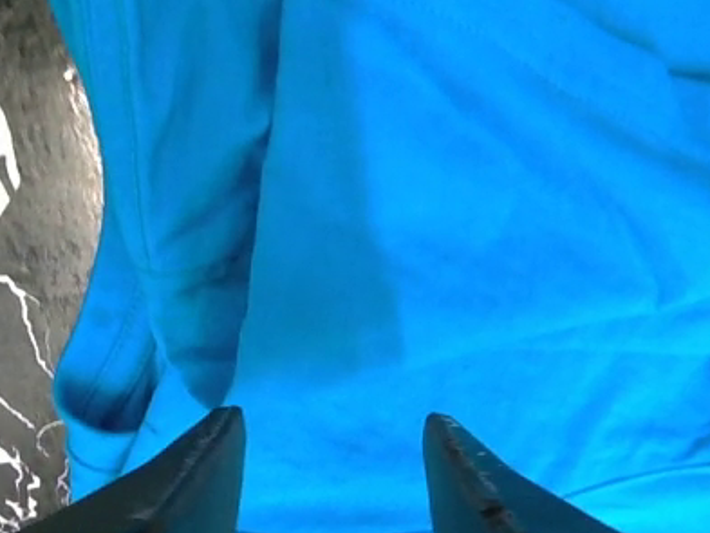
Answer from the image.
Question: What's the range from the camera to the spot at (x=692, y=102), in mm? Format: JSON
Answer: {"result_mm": 180}

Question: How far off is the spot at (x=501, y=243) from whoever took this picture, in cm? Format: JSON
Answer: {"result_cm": 17}

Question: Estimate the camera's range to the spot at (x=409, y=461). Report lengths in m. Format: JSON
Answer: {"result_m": 0.22}

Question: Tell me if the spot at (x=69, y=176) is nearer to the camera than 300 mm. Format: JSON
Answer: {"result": true}

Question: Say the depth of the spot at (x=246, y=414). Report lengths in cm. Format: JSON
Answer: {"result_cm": 20}

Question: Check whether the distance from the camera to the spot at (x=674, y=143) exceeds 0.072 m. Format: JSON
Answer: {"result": true}

